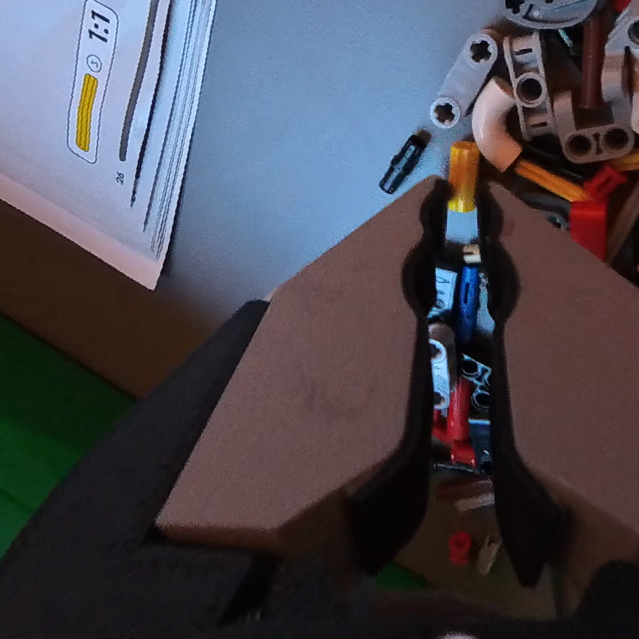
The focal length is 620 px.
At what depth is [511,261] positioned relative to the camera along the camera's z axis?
99 mm

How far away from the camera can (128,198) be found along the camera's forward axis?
0.643 feet

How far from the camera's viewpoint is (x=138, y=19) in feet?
0.535

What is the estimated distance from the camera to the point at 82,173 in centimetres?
20.1

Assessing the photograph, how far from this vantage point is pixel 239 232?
18.9cm

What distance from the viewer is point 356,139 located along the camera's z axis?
6.10 inches

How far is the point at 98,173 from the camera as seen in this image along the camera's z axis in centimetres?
19.7
